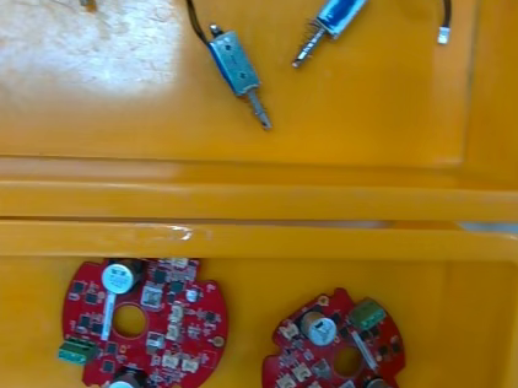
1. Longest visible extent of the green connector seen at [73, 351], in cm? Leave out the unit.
1.8
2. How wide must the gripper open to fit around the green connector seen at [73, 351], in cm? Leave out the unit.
1.3
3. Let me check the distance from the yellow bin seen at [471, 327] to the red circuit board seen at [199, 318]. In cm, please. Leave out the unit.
15.3
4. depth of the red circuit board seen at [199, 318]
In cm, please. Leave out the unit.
26.3
